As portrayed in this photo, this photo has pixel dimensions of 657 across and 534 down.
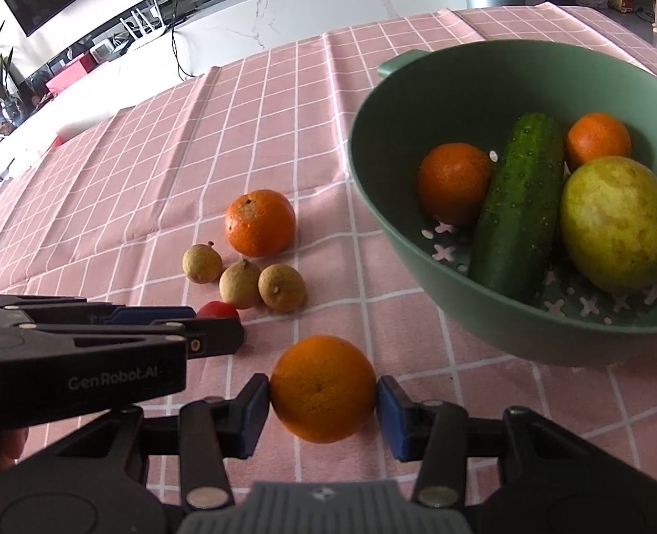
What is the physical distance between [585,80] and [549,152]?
0.231ft

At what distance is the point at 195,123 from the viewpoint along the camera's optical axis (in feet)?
1.333

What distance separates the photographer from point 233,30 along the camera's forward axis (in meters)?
1.418

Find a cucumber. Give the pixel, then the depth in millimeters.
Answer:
[519, 210], 156 millimeters

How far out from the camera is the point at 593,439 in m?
0.133

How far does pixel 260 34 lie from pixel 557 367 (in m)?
1.706

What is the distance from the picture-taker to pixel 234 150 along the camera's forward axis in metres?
0.343

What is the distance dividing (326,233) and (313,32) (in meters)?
1.573

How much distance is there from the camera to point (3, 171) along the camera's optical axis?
1616 mm

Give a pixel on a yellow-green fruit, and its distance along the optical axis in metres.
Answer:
[616,223], 0.134 metres

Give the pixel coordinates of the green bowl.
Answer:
(435, 95)

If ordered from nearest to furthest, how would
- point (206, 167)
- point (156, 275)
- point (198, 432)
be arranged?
point (198, 432) → point (156, 275) → point (206, 167)

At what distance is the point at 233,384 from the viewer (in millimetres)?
200

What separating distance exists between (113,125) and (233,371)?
498mm

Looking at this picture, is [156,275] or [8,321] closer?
[8,321]

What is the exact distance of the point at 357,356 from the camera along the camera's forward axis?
13.8 cm

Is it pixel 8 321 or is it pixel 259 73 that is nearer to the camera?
pixel 8 321

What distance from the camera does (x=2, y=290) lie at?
1.119 ft

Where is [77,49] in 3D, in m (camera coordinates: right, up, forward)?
(-1.315, 1.181, 1.529)

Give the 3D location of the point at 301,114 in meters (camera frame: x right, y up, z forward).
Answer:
(-0.025, 0.144, 0.350)
